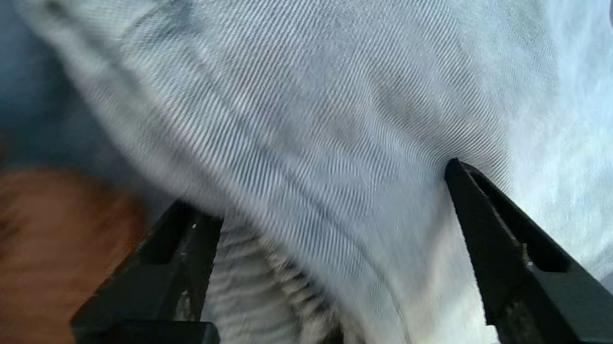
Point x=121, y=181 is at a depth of 11 centimetres.
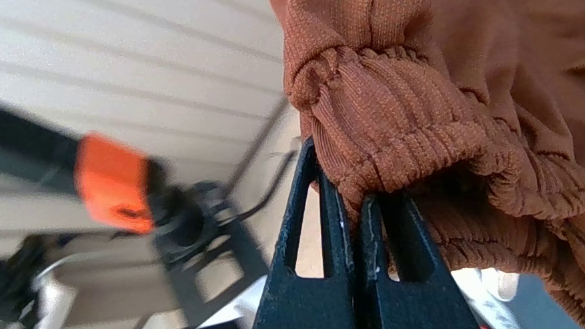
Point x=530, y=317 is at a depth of 46 centimetres.
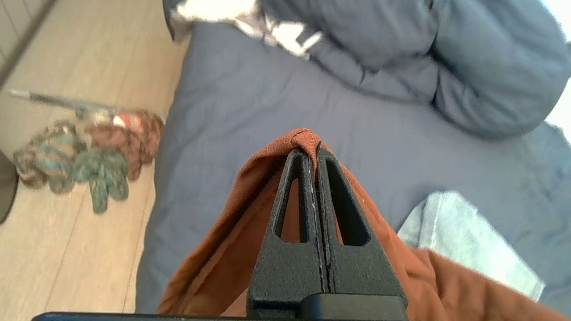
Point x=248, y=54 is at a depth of 77 centimetres.
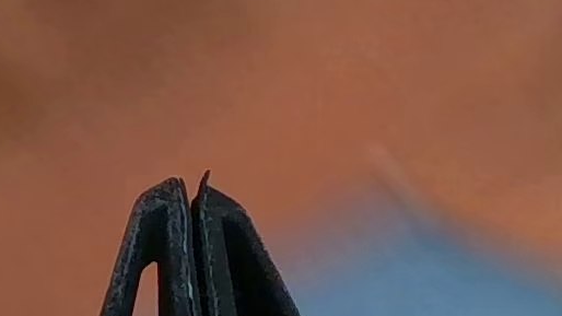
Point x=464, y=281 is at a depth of 26 centimetres.
